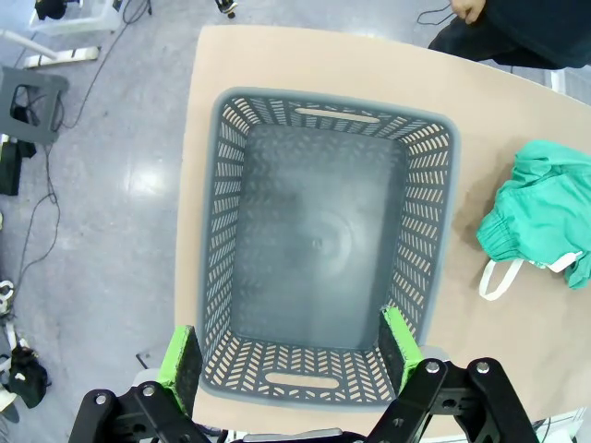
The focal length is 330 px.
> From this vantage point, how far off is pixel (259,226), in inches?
16in
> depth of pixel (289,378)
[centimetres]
38cm
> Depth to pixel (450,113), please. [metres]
0.39m
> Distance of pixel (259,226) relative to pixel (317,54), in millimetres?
229mm
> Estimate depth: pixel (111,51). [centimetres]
121cm
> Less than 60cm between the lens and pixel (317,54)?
yep
